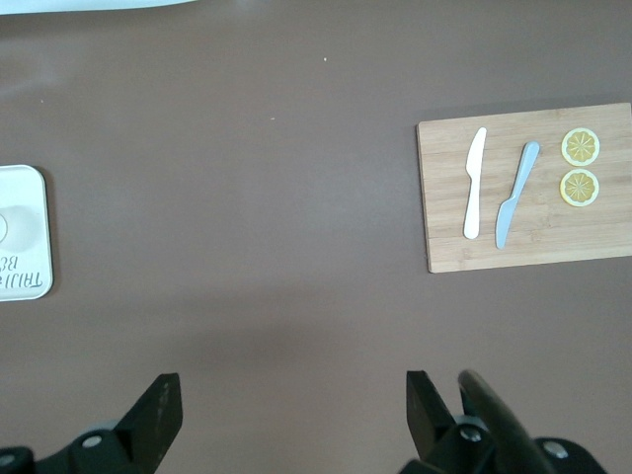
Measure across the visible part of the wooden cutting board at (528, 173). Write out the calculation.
Actual span ≈ 23.5 cm
Opposite edges: (523, 113), (536, 262)
Span in pixels = √((536 - 523)² + (262 - 113)²) = 150 px
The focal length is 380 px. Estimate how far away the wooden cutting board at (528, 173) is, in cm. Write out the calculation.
Distance = focal length × actual span / span in pixels = 380 × 23.5 / 150 = 59.5 cm
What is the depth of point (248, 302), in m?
0.619
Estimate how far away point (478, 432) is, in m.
0.103
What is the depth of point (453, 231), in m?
0.597
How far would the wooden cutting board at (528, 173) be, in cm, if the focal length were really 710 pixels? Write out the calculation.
Distance = focal length × actual span / span in pixels = 710 × 23.5 / 150 = 111.2 cm
